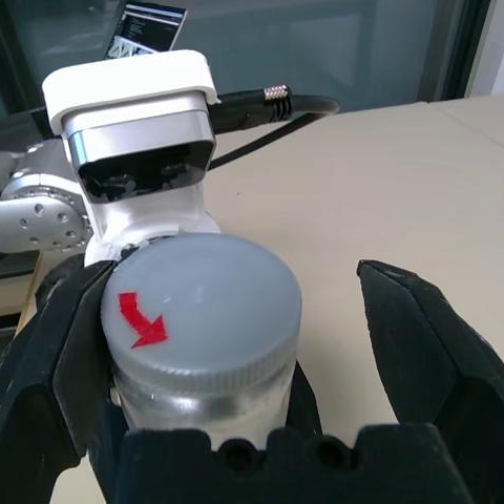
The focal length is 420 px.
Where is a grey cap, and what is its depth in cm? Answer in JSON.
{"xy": [225, 298], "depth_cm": 10.6}
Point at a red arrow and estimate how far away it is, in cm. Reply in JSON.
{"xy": [150, 331], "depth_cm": 9.9}
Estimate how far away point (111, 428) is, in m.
0.13
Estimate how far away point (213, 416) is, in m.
0.10
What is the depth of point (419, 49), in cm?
123.9
